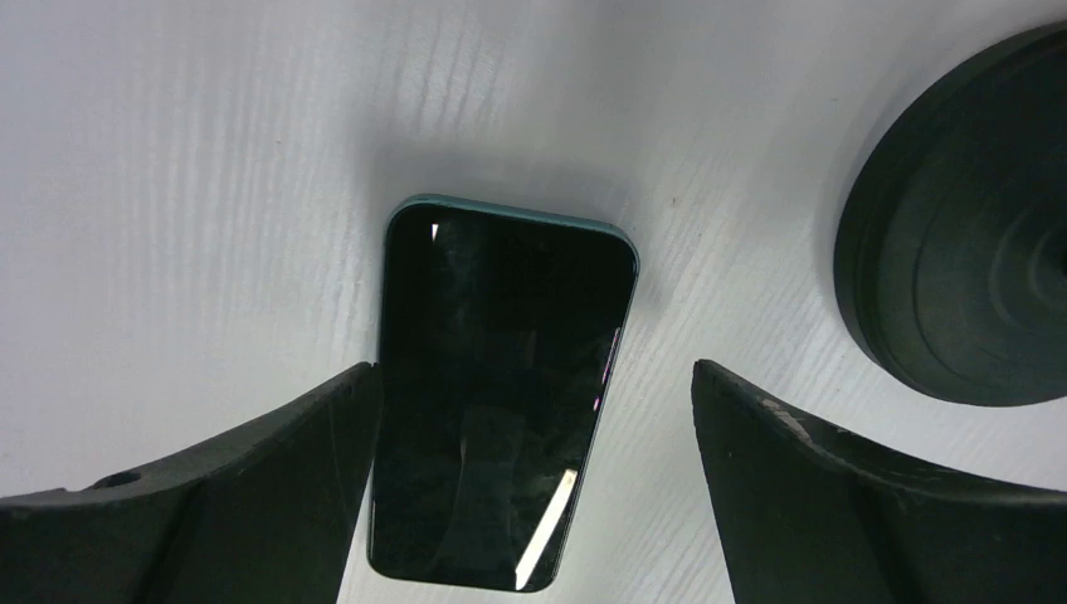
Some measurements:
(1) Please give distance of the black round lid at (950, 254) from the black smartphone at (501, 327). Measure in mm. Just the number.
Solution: 124
